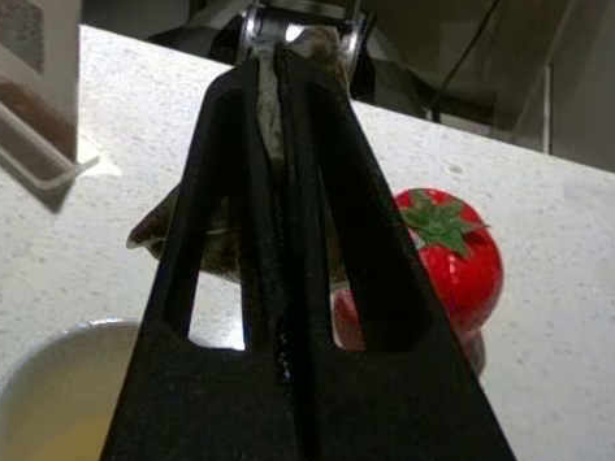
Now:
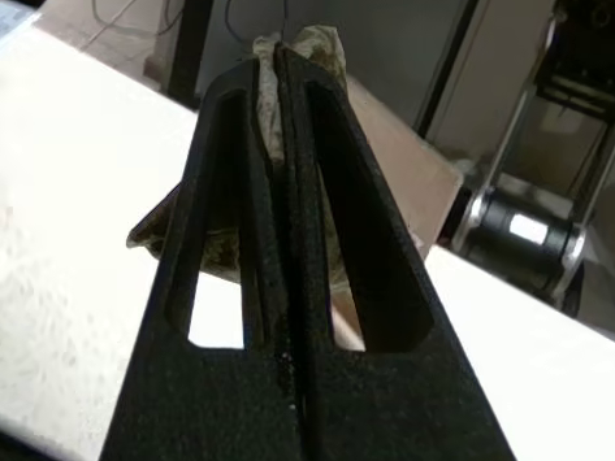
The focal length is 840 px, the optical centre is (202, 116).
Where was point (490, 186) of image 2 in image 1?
[262, 3]
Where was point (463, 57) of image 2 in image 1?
out of view
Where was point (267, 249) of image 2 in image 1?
on the gripper
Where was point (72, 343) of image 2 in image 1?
out of view
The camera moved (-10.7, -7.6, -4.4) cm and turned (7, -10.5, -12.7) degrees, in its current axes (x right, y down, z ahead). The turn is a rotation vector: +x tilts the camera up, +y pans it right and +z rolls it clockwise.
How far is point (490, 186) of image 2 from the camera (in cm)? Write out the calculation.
In image 1: (262, 3)
Lens distortion: small
Corrected for the turn = (262, 3) rotated by (-7, 10.5, 12.7) degrees = (431, 137)
Parallax in x = 431 - 490 = -59 px
Pixels from centre = 431 - 202 = 229 px
Depth = (focal length * move right - pixels from centre * move ahead) / parallax = (840 * (-10.7) - 229 * (-4.4)) / (-59) = (-8988 - (-1007.6)) / (-59) = -7980.4 / (-59) = 135.3 cm
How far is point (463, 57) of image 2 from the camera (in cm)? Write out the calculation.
In image 1: out of view, so can't triangulate
Depth by eye: about 168.3 cm
